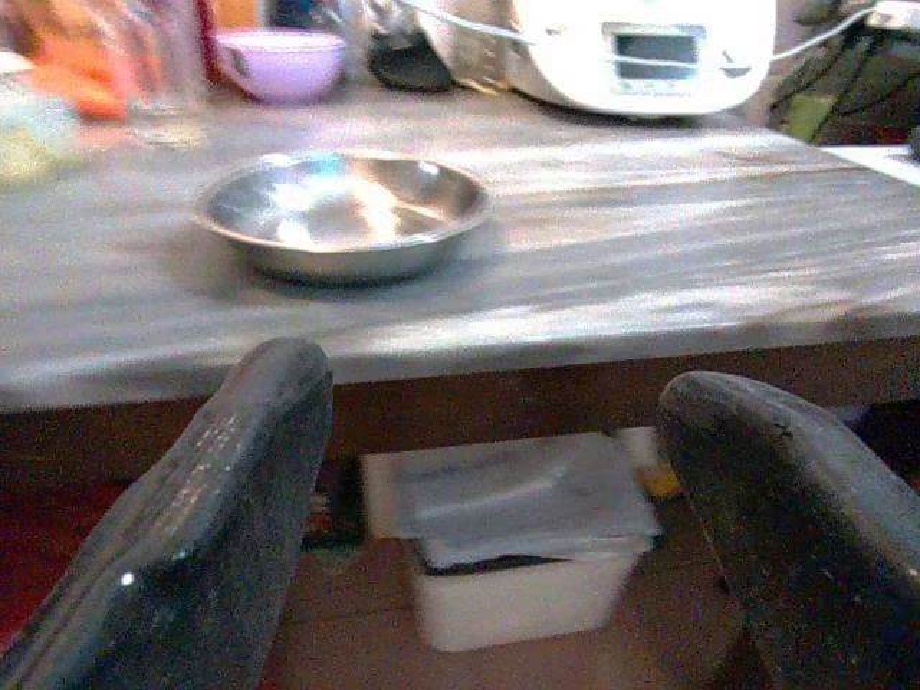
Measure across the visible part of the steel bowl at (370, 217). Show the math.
Actual size: about 14.7 cm
Edges: (200, 217), (485, 217)
Size in pixels = 485 - 200 = 285 px
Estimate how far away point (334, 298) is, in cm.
29.1
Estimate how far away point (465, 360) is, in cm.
26.8
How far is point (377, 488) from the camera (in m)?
0.944
